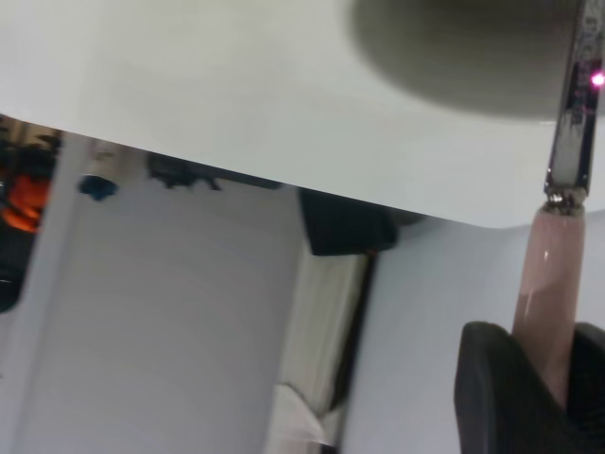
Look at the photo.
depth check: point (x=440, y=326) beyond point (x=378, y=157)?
Yes
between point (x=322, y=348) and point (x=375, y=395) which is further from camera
Point (x=322, y=348)
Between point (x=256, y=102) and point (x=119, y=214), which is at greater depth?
Point (x=119, y=214)
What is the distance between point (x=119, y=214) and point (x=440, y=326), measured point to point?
About 39.0 in
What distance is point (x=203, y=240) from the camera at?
About 64.3 in
